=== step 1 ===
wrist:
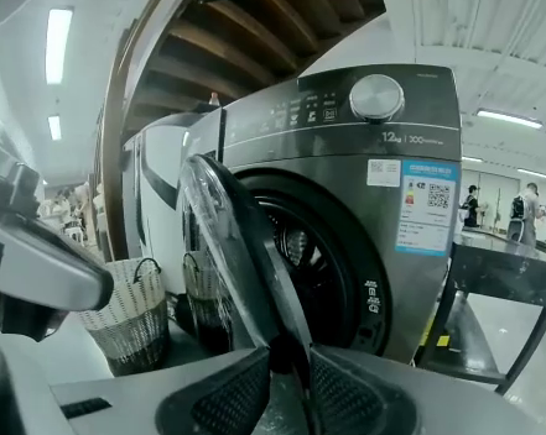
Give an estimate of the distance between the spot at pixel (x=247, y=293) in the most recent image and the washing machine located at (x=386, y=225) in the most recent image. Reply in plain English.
Close to 0.186 m.
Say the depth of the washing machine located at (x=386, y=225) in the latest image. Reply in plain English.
0.204 m.
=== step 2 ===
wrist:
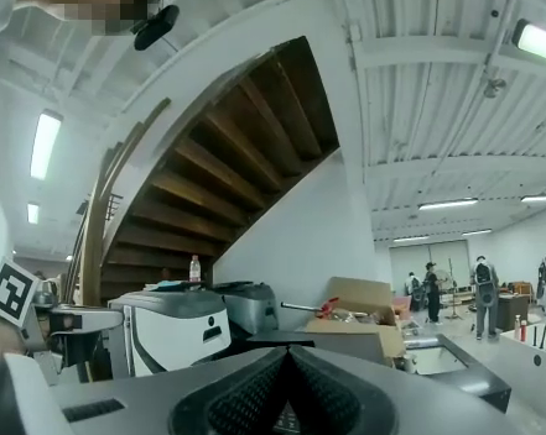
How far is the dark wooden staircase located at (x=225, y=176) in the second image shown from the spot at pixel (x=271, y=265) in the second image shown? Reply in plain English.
It comes to 1.006 m.
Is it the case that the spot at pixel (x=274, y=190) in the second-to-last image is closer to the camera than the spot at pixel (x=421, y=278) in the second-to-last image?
no
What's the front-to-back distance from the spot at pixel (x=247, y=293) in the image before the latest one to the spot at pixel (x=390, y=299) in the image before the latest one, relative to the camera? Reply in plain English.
By about 0.095 m.
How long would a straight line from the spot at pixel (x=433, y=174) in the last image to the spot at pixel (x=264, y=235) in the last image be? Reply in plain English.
Just about 2.555 m.
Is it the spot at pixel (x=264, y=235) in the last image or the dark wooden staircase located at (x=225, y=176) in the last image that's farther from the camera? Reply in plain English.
The spot at pixel (x=264, y=235) in the last image is more distant.
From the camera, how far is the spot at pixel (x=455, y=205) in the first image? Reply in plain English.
Maybe 0.164 m.
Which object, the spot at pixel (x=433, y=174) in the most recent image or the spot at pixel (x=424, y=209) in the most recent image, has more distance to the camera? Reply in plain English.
The spot at pixel (x=424, y=209) in the most recent image is further.
